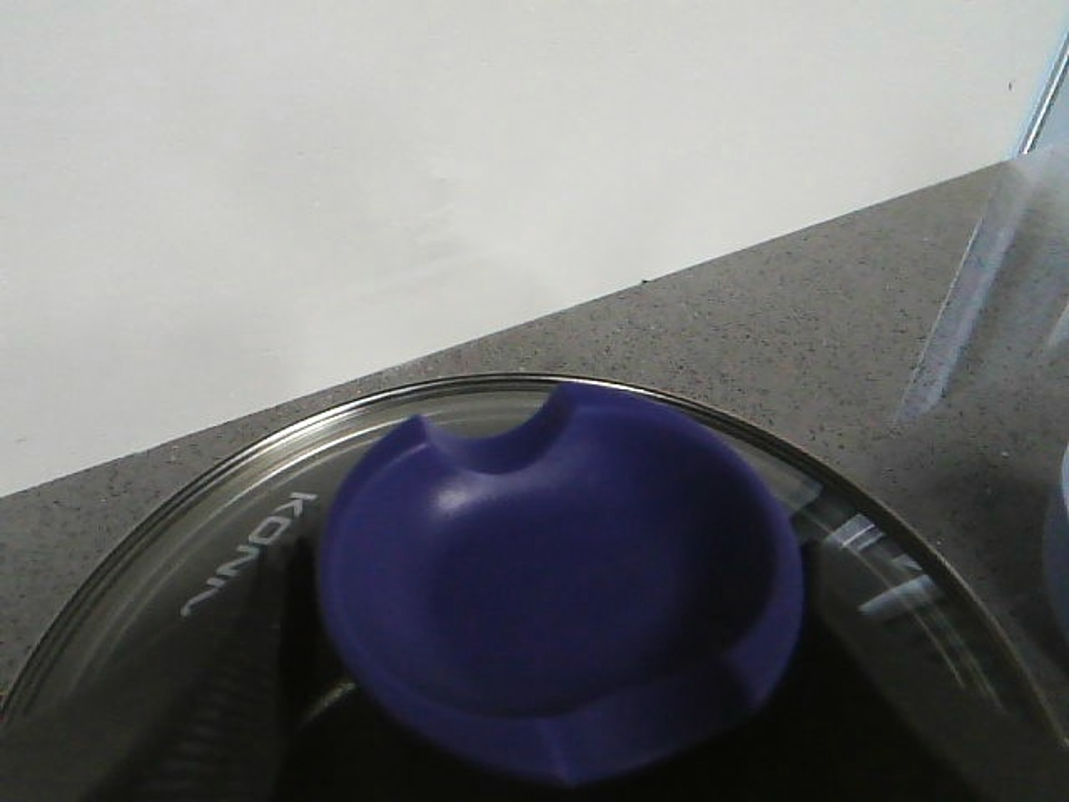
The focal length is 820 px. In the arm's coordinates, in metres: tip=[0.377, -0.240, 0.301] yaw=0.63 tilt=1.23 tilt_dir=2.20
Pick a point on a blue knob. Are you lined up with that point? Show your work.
Blue knob: pixel (562, 593)
Going straight down, the gripper lands at: (532, 602)
Error right in the picture ~ 0.003 m
Error up in the picture ~ -0.002 m
Picture right, in the arm's axes = (cos(yaw), sin(yaw)) = (cos(0.63), sin(0.63)) = (0.808, 0.589)
Picture up, in the arm's axes = (-sin(yaw), cos(yaw)) = (-0.589, 0.808)
Move = error right * picture right + error up * picture up = 0.003 * (0.808, 0.589) + (-0.002) * (-0.589, 0.808) = (0.004, 0.000) m
New position = tip + move = (0.377, -0.240) + (0.004, 0.000) = (0.381, -0.240) m
Length of the move = sqrt(0.004**2 + 0.000**2) = 0.004 m
Lined up (within 0.02 m)? 0.004 < 0.02, so yes
